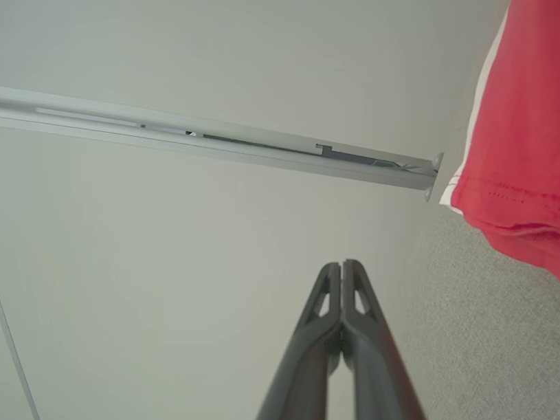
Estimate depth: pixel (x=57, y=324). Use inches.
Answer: I'd estimate 35.3 in.
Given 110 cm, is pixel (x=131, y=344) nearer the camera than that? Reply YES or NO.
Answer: YES
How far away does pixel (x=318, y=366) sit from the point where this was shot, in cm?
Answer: Around 6.8 cm.
